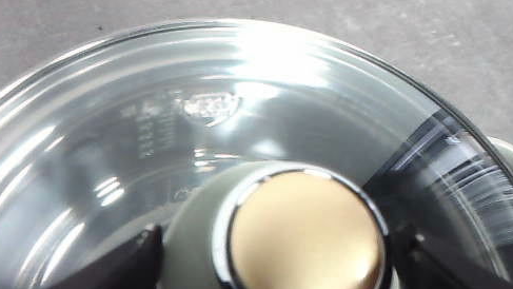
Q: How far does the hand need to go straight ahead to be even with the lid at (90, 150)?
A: Around 6.9 centimetres
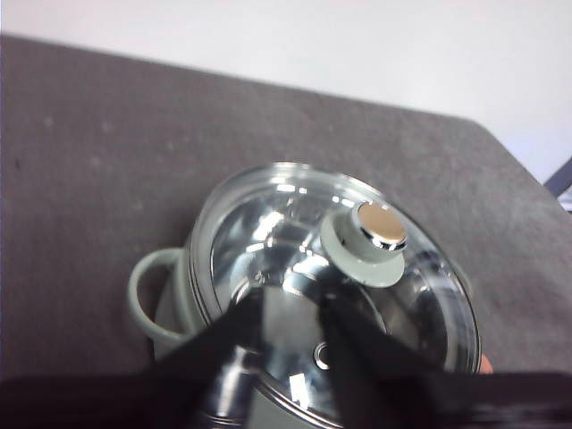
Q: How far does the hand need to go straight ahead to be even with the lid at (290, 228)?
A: Around 25.0 centimetres
